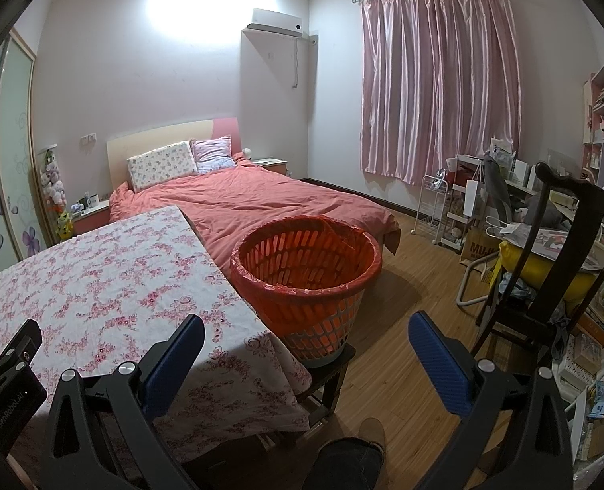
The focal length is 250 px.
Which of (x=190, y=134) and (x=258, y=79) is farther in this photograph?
(x=258, y=79)

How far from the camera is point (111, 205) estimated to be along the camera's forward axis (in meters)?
1.55

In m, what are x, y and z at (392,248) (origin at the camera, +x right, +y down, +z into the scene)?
(0.558, 0.021, 1.454)

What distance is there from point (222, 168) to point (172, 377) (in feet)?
8.18

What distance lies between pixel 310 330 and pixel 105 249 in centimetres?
48.0

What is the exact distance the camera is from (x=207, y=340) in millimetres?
250

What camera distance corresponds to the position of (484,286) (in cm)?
138.0

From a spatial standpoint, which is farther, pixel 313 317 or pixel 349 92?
pixel 349 92

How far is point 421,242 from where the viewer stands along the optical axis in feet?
6.49

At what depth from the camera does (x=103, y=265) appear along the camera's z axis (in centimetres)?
37.3

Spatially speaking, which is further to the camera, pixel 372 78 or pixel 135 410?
pixel 372 78

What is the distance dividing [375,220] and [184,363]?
1294mm

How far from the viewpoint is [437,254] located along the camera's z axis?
1789 millimetres

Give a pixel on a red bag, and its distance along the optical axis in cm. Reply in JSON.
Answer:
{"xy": [308, 273], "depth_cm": 61.4}

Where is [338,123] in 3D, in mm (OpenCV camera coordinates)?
(462, -1552, 2843)

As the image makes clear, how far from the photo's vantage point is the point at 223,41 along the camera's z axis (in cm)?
198.8

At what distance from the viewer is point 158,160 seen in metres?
1.94

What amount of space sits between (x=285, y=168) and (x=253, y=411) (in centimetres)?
278.6
